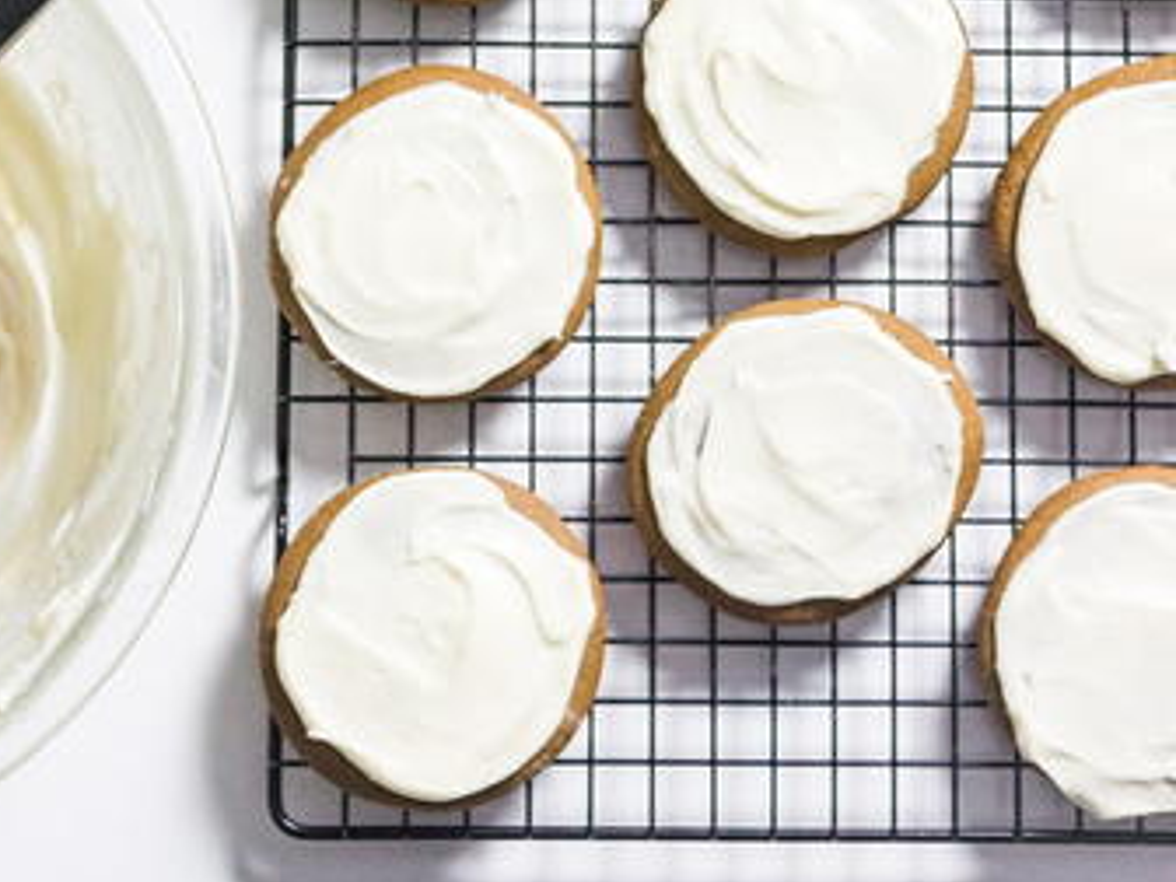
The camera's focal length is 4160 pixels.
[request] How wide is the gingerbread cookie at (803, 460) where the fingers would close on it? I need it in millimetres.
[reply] 76 mm.
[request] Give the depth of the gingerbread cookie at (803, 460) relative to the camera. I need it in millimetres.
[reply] 878 mm.
